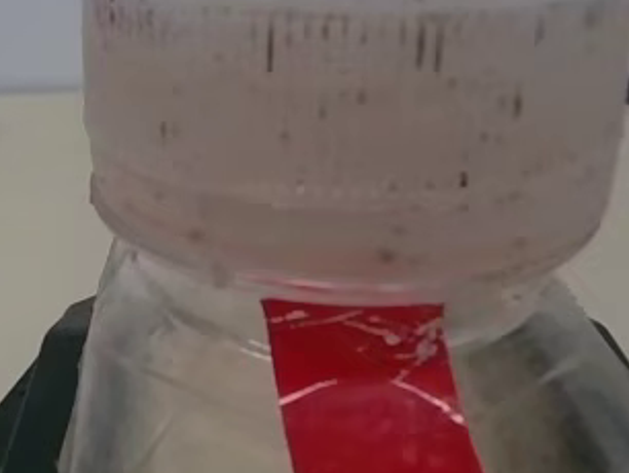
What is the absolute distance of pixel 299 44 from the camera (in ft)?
0.191

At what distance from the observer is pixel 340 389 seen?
0.204ft

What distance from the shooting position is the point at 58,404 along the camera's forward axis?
0.068 metres

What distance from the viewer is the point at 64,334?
0.073 metres

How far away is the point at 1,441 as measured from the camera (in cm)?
6.9
